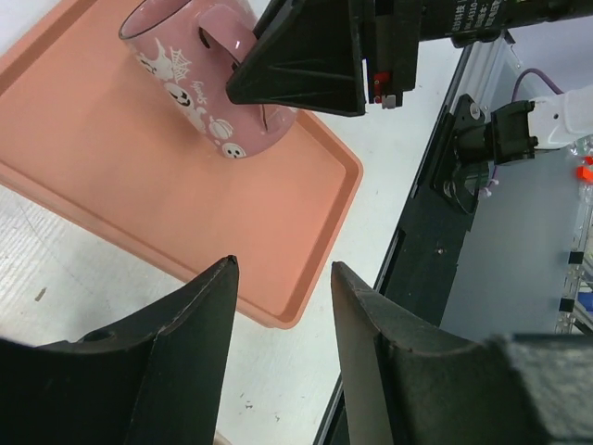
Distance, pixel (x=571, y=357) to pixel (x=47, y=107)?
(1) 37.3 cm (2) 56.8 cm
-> (1) 37.3 cm
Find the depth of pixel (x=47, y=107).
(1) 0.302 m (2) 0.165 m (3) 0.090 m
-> (1) 0.302 m
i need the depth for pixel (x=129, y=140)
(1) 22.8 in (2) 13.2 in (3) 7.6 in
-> (2) 13.2 in
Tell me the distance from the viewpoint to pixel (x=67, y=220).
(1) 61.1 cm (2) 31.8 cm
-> (2) 31.8 cm
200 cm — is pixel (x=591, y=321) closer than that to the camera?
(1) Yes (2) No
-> (1) Yes
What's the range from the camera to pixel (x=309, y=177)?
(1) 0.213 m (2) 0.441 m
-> (2) 0.441 m
